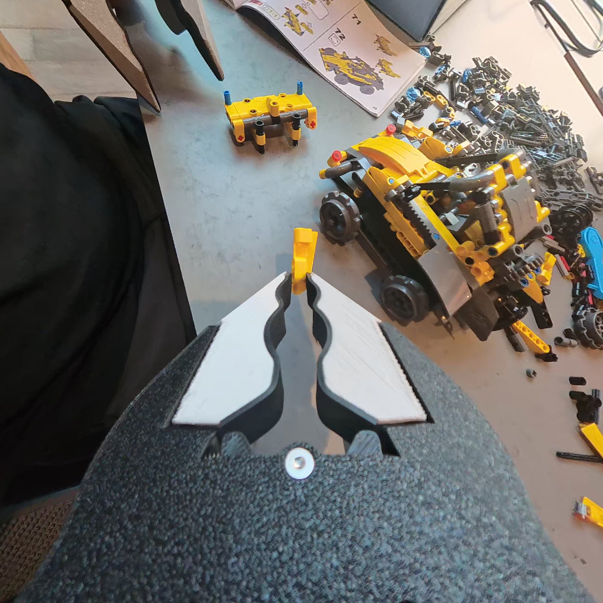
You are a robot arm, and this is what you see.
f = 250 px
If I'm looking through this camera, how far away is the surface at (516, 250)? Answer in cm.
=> 15 cm
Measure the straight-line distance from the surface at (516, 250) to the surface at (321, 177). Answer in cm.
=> 15 cm
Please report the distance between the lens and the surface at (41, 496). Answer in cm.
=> 17 cm
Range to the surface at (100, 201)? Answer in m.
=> 0.21 m
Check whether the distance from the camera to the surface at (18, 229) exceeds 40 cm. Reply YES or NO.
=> NO
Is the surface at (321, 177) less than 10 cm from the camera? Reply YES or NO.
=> NO
